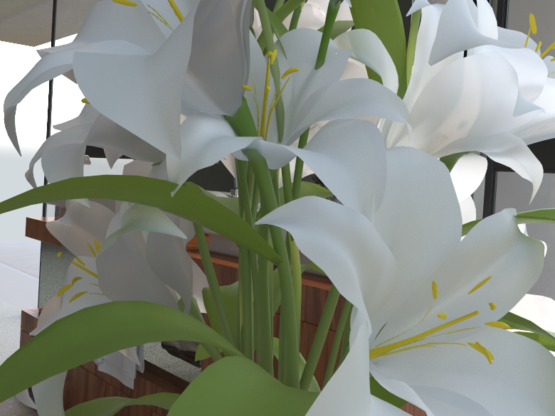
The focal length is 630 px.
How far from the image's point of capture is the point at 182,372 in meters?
1.86

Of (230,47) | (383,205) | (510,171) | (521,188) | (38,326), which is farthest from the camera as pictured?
(521,188)

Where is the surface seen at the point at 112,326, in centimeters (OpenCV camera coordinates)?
(-9, 6, 33)

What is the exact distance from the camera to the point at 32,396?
100 inches

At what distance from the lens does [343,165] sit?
33 cm

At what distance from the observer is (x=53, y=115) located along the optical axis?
242 inches

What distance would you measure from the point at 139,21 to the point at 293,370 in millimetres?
241

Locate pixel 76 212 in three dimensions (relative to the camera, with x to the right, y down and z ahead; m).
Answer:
(-0.16, 0.00, 0.50)

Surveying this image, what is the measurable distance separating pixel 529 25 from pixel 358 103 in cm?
584

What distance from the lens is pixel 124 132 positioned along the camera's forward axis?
1.36ft

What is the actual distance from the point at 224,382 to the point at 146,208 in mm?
115

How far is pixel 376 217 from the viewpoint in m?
0.33

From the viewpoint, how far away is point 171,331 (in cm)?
34

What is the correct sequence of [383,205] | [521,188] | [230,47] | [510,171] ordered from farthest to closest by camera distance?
[521,188]
[510,171]
[383,205]
[230,47]

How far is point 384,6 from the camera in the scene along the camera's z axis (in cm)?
45

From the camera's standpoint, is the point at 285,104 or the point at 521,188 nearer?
the point at 285,104

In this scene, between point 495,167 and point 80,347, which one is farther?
point 495,167

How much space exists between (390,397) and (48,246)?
2.39 m

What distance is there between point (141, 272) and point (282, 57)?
0.55 feet

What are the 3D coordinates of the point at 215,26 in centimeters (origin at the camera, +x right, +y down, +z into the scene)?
(-3, -9, 30)

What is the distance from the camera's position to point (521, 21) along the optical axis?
5617 mm

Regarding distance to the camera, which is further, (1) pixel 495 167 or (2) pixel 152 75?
(1) pixel 495 167

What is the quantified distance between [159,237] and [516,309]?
30 centimetres
